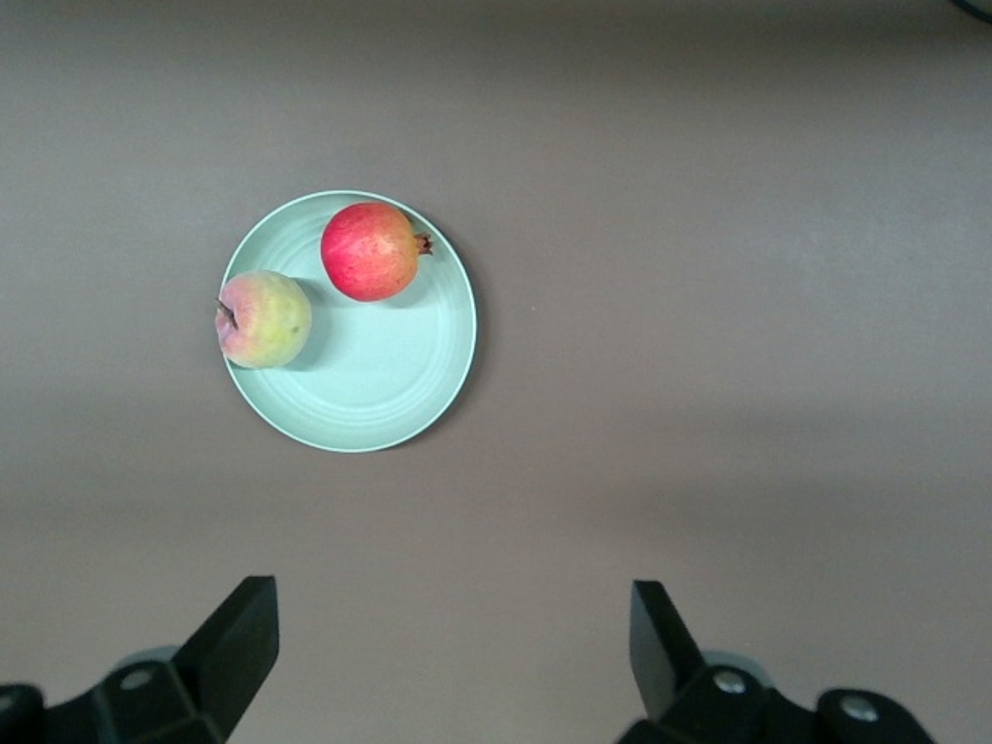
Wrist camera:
tool tip to the pomegranate at 369,247: 13.8in
the mint green plate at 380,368 distance along gripper axis: 15.3in
left/right shift for the mint green plate: 3.7in to the left
